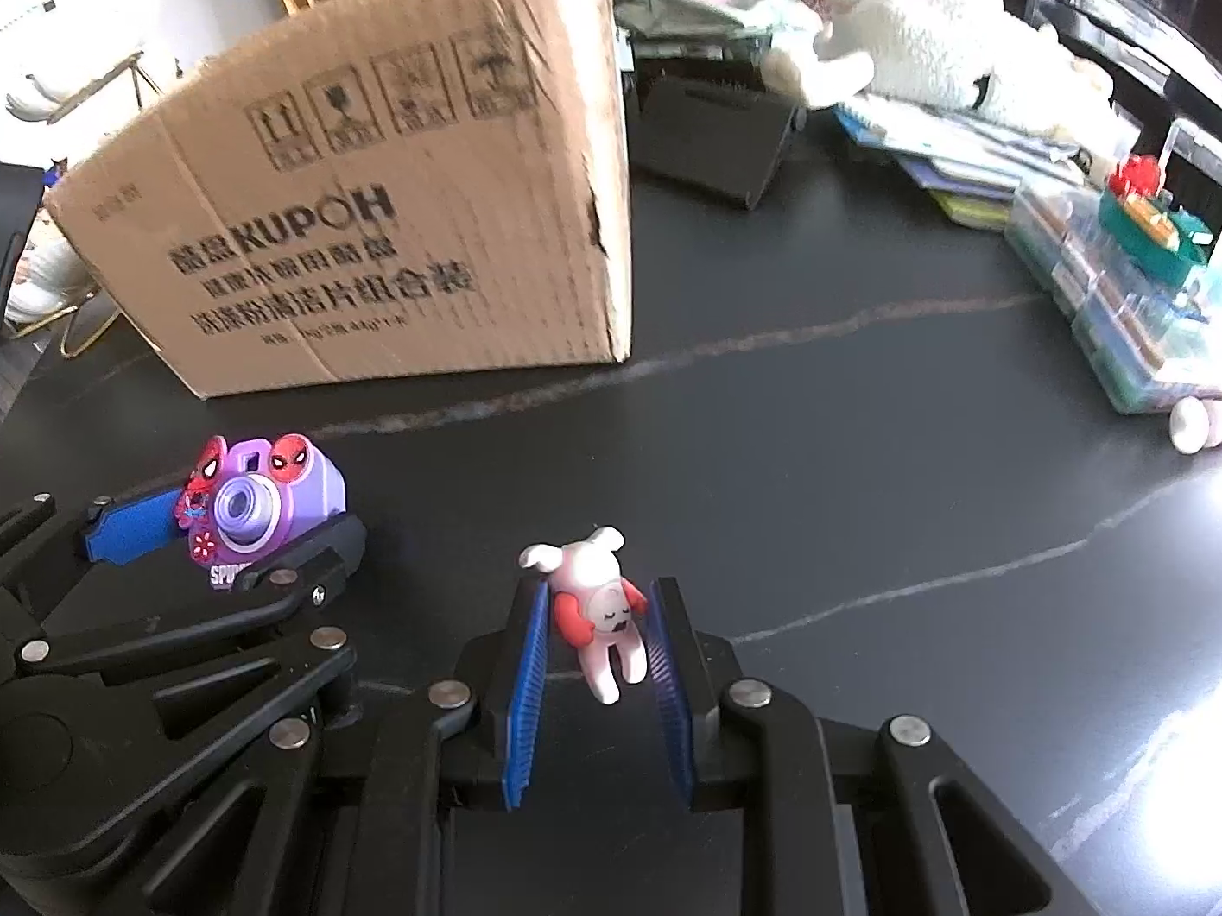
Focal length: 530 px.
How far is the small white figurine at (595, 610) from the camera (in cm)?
11.6
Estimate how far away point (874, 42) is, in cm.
24.6
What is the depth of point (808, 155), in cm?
28.8
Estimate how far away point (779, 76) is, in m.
0.256
